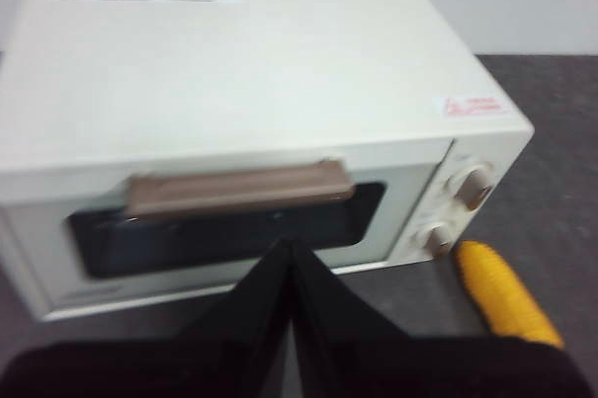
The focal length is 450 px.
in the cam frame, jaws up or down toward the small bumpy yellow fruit Down
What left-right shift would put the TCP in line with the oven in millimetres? Left 34 mm
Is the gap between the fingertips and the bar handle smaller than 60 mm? No
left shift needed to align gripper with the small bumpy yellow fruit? No
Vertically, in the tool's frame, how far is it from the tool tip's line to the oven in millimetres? Up 7 mm
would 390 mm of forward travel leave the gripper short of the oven No
